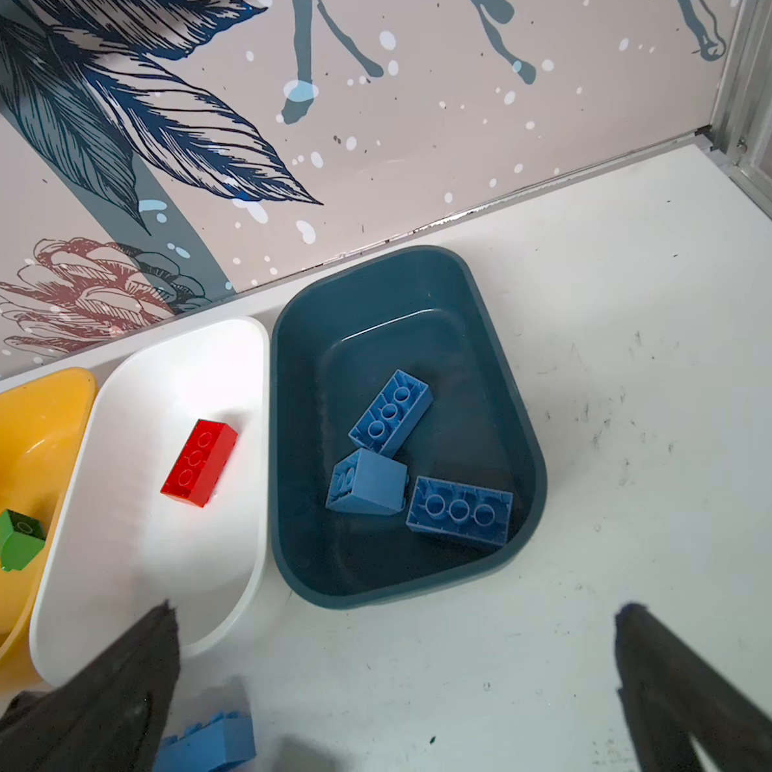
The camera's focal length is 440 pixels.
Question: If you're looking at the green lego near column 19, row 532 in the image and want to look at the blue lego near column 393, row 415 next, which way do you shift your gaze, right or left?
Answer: right

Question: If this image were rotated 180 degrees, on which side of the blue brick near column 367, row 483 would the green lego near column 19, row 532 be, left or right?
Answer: right

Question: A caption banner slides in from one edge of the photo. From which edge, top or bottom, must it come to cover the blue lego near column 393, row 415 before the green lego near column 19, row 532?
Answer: top

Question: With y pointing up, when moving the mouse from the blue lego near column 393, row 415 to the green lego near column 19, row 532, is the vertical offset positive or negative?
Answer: negative

